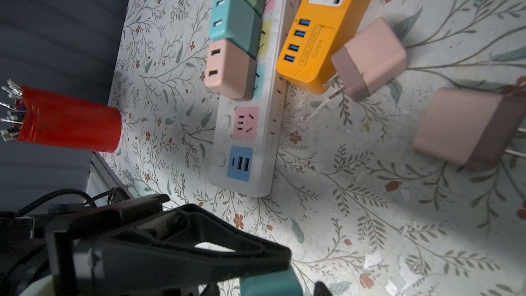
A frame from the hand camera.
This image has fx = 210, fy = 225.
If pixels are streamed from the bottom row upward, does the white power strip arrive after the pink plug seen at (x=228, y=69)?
no

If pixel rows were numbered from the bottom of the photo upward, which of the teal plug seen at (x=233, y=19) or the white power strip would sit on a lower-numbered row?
the white power strip

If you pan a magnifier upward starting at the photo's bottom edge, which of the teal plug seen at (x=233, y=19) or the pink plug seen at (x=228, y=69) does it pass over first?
the pink plug

